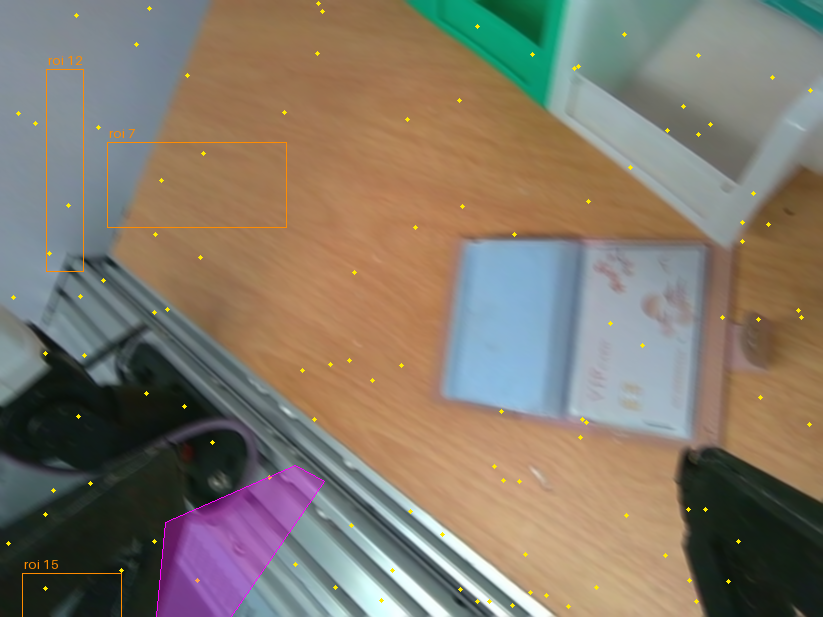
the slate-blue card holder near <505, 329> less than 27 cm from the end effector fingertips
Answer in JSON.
{"estimate": true}

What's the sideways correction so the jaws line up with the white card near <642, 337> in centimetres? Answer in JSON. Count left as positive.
{"left_cm": -10.5}

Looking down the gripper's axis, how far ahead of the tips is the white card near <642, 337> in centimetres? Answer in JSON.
{"estimate_cm": 15.8}

